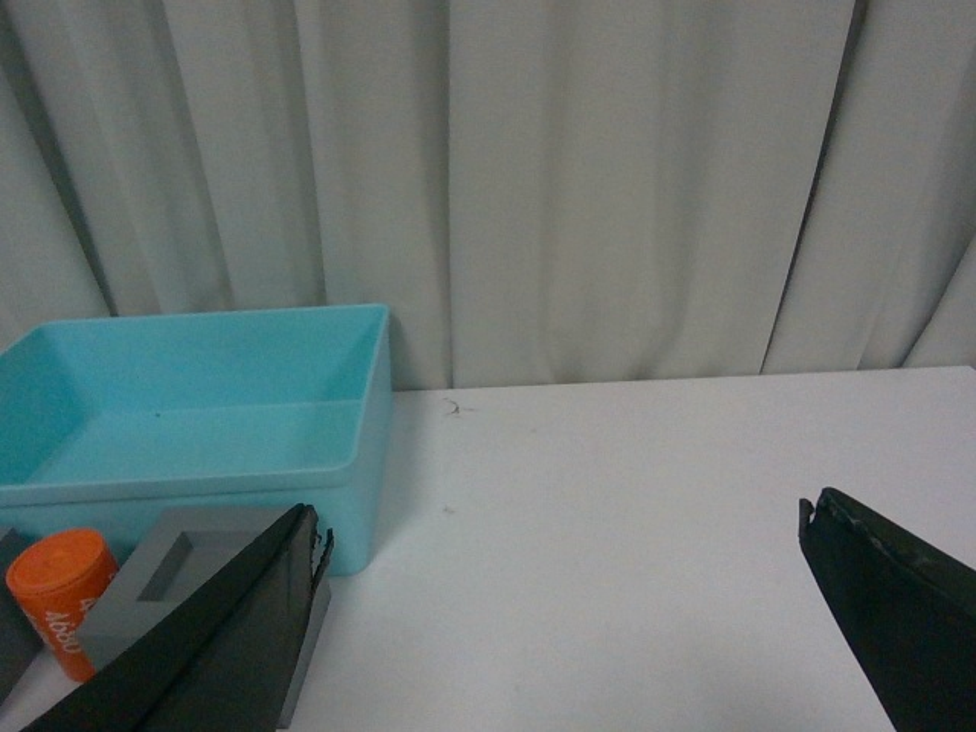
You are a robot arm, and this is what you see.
**Question:** tcp to the orange cylinder along the approach axis, how far
Answer in centimetres. Roughly is fine. Tell me briefly.
**Answer:** 15 cm in the pointing direction.

**Question:** Please state the horizontal and vertical adjustment that aligns the gripper's axis with the orange cylinder. Answer in centimetres. Roughly is fine. Tell me briefly.
**Answer:** 24 cm to the left and 19 cm down to line up with the orange cylinder.

